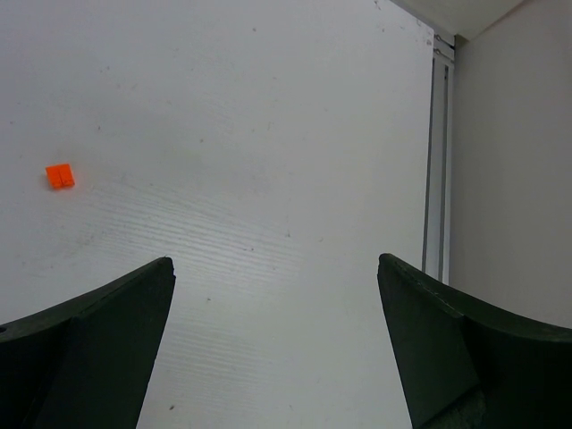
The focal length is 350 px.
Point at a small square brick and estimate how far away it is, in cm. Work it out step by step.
Pixel: (60, 176)
Endpoints: (58, 164), (62, 189)
Span in the image = sqrt((62 - 58)**2 + (189 - 164)**2) = 25 px
True span ~ 1.9 cm
Depth = focal length * true span / span in the image = 350 * 1.9 / 25 = 26.6 cm
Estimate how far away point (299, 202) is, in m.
0.37
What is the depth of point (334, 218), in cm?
38.2
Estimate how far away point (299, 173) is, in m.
0.38
